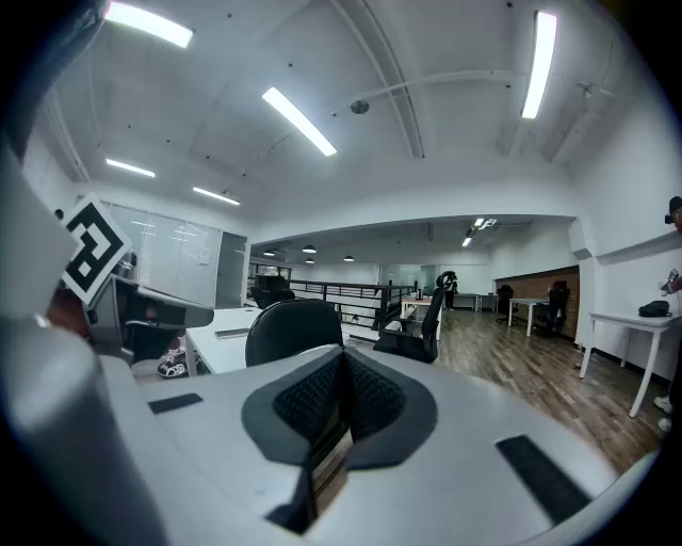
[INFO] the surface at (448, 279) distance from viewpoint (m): 1.36
